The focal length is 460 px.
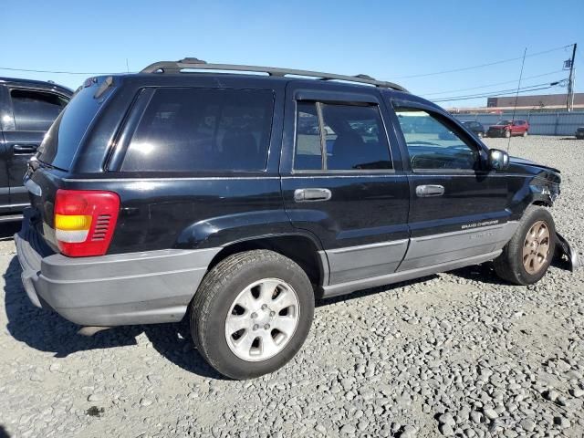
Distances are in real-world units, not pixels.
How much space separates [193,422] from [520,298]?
313cm

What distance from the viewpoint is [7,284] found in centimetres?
424

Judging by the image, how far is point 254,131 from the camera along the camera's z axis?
9.36 ft

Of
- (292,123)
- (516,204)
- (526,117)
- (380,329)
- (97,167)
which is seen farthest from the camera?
(526,117)

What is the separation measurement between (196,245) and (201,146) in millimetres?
586

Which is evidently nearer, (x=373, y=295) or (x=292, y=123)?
(x=292, y=123)

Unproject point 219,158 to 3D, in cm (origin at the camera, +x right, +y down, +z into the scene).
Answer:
(-43, -36, 272)

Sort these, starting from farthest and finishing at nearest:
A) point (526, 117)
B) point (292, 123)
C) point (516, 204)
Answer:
point (526, 117), point (516, 204), point (292, 123)

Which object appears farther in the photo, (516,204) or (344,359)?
(516,204)

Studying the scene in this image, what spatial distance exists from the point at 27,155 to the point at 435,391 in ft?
15.9

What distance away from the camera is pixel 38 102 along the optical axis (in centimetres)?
553

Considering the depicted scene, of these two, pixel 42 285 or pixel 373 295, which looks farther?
pixel 373 295

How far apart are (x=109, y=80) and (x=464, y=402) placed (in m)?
2.78

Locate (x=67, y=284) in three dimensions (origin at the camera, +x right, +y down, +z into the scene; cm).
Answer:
(-116, 34, 237)

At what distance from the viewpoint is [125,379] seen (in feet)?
9.34

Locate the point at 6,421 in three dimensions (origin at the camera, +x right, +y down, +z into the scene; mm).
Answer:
(-1508, 1069, 2424)

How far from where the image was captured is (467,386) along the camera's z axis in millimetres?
2803

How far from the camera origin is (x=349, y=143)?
327 centimetres

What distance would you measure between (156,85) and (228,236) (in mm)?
949

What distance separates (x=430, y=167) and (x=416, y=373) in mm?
1581

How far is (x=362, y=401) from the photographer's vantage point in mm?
2658

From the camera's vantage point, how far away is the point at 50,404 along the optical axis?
2.58 metres

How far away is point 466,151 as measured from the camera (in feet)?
12.7
